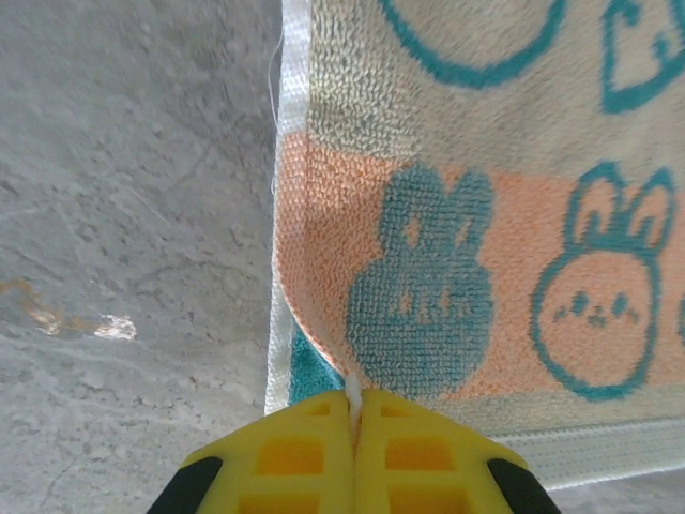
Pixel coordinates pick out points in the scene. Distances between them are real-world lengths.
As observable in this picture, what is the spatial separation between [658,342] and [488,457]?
0.105 meters

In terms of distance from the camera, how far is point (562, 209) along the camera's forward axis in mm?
113

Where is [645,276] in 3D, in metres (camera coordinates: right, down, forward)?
(0.091, 0.006, 0.126)

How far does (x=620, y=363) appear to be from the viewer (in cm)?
12.9

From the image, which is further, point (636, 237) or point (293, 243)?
point (636, 237)

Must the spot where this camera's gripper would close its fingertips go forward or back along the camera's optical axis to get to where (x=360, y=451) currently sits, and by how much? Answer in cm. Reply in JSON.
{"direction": "back", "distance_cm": 2.7}

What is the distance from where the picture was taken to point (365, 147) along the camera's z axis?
96mm

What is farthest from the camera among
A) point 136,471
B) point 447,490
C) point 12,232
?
point 136,471

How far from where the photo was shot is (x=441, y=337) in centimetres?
11.0

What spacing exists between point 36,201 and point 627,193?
149 millimetres

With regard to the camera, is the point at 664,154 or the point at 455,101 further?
the point at 664,154

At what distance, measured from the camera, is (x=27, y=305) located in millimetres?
93

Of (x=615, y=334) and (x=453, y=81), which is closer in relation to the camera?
(x=453, y=81)

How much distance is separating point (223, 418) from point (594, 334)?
0.361 feet

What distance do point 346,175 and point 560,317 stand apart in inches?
2.96

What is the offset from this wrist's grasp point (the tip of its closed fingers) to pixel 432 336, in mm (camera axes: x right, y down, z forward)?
(21, -14, 17)

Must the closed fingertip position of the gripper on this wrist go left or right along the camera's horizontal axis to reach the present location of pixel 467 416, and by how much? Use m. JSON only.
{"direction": "right", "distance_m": 0.032}

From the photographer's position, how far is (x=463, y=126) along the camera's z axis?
0.331 feet

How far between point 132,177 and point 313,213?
1.59 inches

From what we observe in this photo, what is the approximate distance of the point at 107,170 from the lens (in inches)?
3.53

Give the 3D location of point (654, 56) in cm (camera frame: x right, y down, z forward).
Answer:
(8.2, -5.4, 11.2)

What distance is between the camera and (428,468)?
0.229 ft

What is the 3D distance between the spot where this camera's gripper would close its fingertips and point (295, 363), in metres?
0.024

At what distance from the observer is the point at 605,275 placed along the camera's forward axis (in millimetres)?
122

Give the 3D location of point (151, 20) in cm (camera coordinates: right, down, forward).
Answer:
(-4.0, -4.8, 8.4)

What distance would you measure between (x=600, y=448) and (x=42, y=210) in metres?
0.168

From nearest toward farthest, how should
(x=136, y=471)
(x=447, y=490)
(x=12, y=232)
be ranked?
(x=447, y=490) → (x=12, y=232) → (x=136, y=471)
